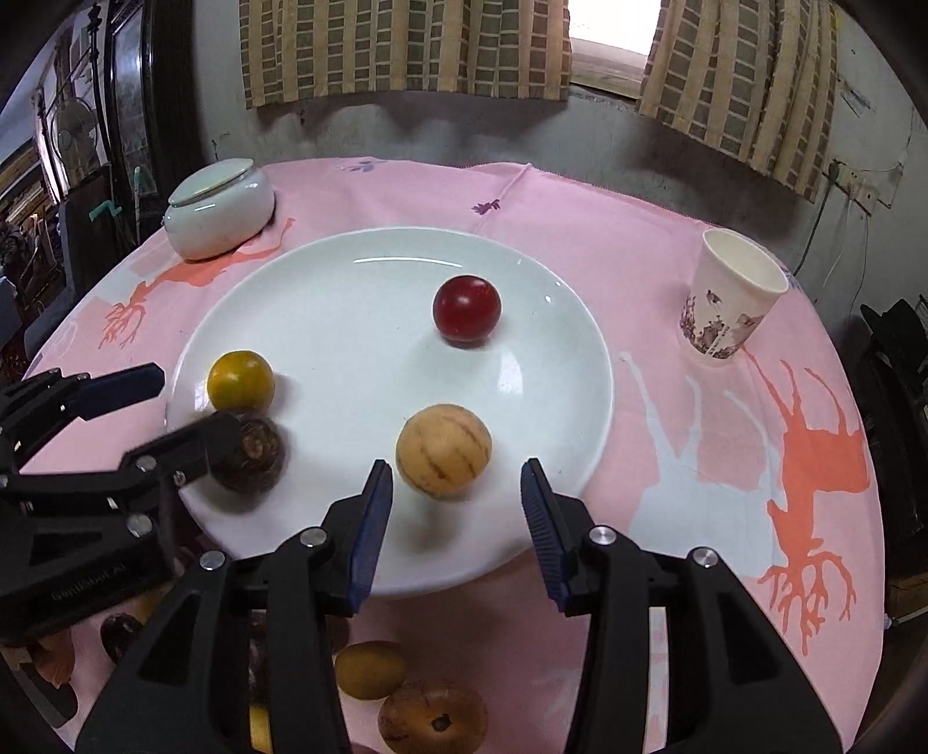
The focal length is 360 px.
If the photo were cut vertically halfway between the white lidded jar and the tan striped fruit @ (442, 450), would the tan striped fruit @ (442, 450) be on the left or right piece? right
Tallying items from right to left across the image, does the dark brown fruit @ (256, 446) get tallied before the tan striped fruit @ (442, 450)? no
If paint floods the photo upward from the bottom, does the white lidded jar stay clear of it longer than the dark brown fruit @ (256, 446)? yes
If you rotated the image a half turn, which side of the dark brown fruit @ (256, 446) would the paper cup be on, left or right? left
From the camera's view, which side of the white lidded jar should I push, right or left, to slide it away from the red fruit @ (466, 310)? right
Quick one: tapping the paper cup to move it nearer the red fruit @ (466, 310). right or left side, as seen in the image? right
